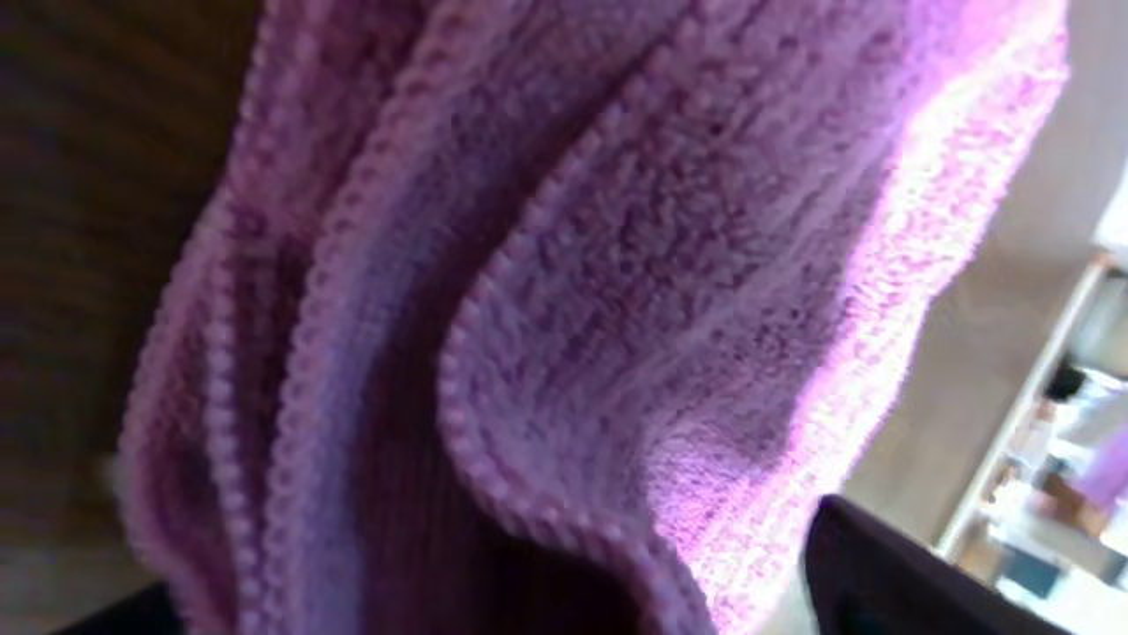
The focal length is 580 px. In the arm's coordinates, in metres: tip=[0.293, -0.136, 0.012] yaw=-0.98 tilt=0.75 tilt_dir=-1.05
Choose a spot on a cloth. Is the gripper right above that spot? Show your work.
Cloth: pixel (670, 265)
Spot straight below the gripper: (474, 443)
Error right in the picture ≈ 0.013 m
Error up in the picture ≈ 0.045 m
Picture right, in the arm's axes = (cos(yaw), sin(yaw)) = (cos(-0.98), sin(-0.98)) = (0.557, -0.830)
Picture up, in the arm's axes = (-sin(yaw), cos(yaw)) = (0.830, 0.557)
Move = error right * picture right + error up * picture up = 0.013 * (0.557, -0.830) + 0.045 * (0.830, 0.557) = (0.045, 0.014) m
New position = tip + move = (0.293, -0.136) + (0.045, 0.014) = (0.338, -0.122) m
Distance to move = sqrt(0.045^2 + 0.014^2) = 0.047 m
Lined up (within 0.02 m)? 0.047 >= 0.02, so no
